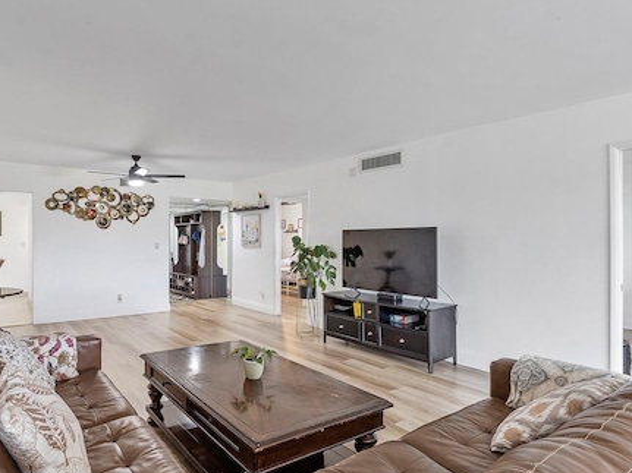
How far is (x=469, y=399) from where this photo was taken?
3.48 metres

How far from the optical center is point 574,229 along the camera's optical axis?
149 inches

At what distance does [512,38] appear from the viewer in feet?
8.17

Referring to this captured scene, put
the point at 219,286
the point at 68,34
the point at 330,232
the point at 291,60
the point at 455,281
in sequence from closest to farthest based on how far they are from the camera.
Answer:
the point at 68,34, the point at 291,60, the point at 455,281, the point at 330,232, the point at 219,286

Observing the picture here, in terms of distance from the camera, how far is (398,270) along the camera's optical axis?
4650mm

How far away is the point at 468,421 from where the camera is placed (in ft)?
6.54

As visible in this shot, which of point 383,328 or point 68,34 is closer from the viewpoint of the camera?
point 68,34

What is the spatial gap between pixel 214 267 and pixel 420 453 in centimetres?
733

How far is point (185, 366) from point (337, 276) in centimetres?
343

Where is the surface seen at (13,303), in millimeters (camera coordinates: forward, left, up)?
(7113, 5901, -1315)

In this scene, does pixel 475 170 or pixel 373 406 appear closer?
pixel 373 406

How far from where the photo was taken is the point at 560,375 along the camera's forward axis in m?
1.95

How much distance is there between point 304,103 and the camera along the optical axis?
341 cm

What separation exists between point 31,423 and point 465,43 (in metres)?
2.77

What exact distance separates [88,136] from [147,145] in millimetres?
648

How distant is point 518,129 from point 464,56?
5.48ft

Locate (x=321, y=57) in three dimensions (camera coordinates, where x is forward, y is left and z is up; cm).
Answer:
(257, -2, 112)

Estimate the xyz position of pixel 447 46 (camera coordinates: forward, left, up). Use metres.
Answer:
(2.53, -0.75, 1.12)

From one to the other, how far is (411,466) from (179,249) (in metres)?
8.46

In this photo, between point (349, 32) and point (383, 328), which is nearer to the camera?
point (349, 32)

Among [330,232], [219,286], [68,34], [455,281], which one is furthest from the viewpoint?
[219,286]

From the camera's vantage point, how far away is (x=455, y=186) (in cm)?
448

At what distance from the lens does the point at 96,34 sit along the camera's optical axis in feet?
6.79
